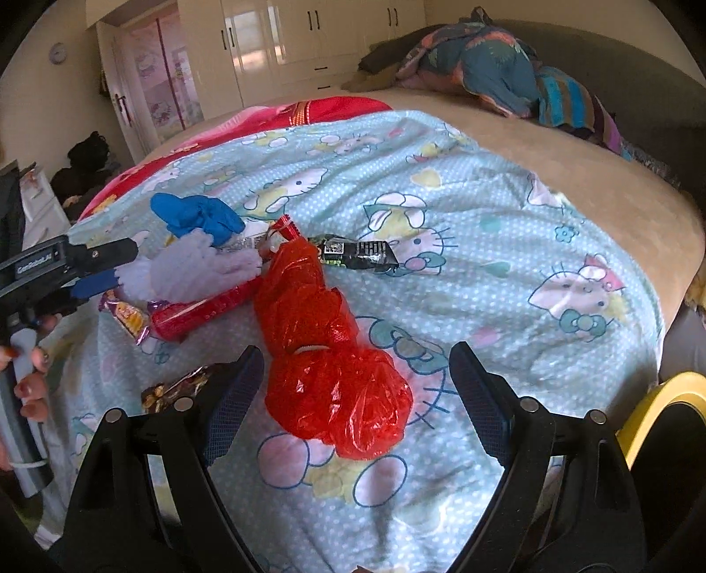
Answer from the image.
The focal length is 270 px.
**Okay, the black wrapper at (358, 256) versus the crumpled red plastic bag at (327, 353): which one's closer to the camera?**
the crumpled red plastic bag

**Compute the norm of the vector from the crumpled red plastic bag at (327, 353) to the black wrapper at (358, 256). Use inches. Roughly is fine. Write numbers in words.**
three inches

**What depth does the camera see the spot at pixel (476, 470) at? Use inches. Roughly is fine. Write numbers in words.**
four inches

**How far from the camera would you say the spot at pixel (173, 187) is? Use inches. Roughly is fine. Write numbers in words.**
sixteen inches

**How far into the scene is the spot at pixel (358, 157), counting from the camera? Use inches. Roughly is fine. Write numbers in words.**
fifteen inches

